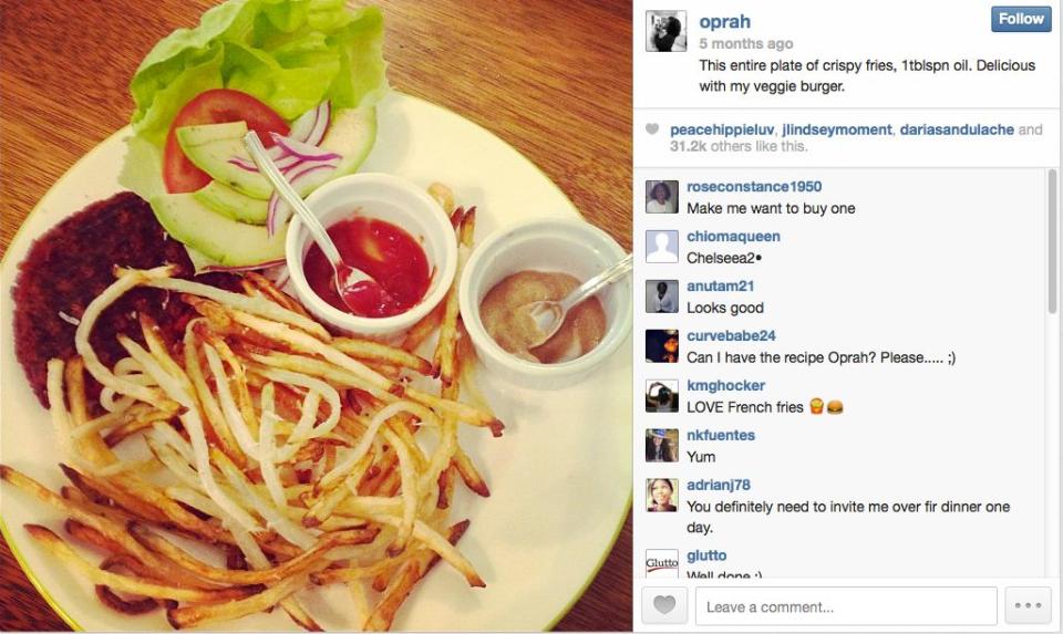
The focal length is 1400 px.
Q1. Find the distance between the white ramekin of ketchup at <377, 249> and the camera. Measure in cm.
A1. 59.5 centimetres

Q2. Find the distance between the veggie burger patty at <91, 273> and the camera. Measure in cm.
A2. 58.9 centimetres

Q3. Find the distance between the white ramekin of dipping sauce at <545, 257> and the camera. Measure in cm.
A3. 59.8 centimetres

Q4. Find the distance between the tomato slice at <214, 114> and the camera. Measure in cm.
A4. 60.2 centimetres

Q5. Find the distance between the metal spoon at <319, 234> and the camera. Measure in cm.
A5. 57.7 centimetres

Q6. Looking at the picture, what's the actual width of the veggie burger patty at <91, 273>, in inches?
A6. 3.1 inches

